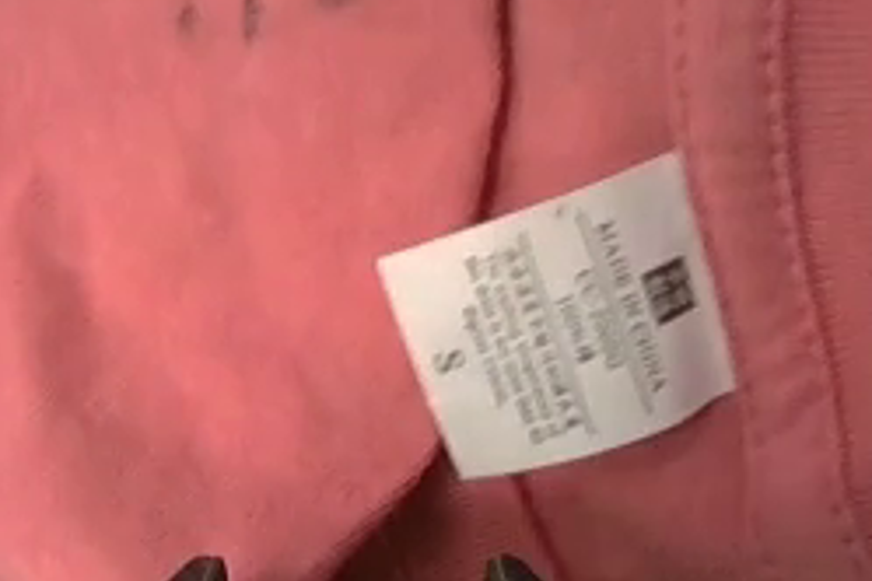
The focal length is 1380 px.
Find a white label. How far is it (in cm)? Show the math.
Position in the image: (562, 323)
Opposite edges: (423, 381), (709, 277)
Size in pixels = √((709 − 423)² + (381 − 277)²) = 304 px
Real size ≈ 3.1 cm
Depth = focal length × real size ÷ size in pixels = 1380 × 3.1 ÷ 304 = 14.1 cm
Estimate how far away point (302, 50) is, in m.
0.165
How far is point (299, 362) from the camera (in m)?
0.178
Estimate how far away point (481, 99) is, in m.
0.152
